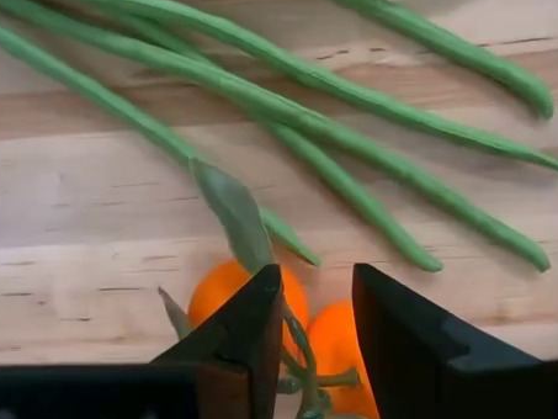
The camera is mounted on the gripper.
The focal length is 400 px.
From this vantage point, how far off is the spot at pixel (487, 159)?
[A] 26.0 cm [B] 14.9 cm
B
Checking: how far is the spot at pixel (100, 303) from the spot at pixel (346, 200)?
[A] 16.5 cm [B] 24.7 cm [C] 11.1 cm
C
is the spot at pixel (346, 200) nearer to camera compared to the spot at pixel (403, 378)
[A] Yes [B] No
B
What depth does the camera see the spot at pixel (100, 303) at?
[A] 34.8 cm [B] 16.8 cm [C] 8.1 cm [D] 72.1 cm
B
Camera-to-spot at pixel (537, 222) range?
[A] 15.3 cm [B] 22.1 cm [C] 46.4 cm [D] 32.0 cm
A
